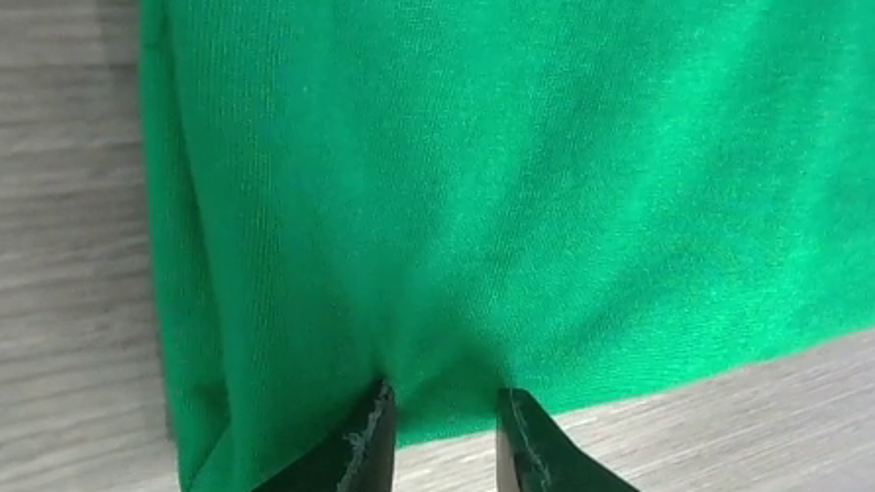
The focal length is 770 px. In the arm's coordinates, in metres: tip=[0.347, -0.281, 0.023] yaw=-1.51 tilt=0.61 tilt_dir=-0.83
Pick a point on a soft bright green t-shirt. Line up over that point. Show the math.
Soft bright green t-shirt: at (573, 114)
Where the gripper would land: (431, 380)
Gap right in the image ≈ 0.030 m
Gap up in the image ≈ 0.050 m
Image right, in the arm's axes = (cos(yaw), sin(yaw)) = (cos(-1.51), sin(-1.51)) = (0.061, -0.998)
Image up, in the arm's axes = (-sin(yaw), cos(yaw)) = (0.998, 0.061)
Move = gap right · image right + gap up · image up = 0.030 · (0.061, -0.998) + 0.050 · (0.998, 0.061) = (0.052, -0.027) m
Goal = tip + move = (0.347, -0.281) + (0.052, -0.027) = (0.399, -0.308) m
Distance to move = √(0.052² + (-0.027)²) = 0.059 m
Lined up before the move (within 0.02 m)? 0.059 ≥ 0.02, so no
